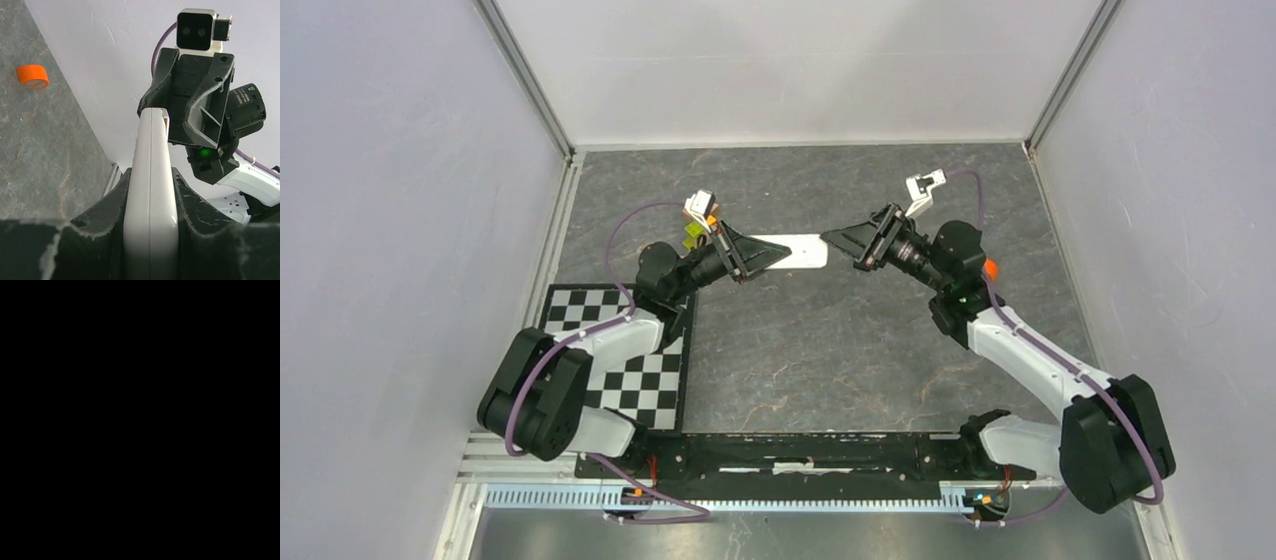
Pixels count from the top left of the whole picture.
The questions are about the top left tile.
> is the orange round cap at (32, 76) over 1 inch wide
(Y/N)
Y
> What's the range from the camera to the orange round cap at (32, 76)? Measure in inches.
19.7 inches
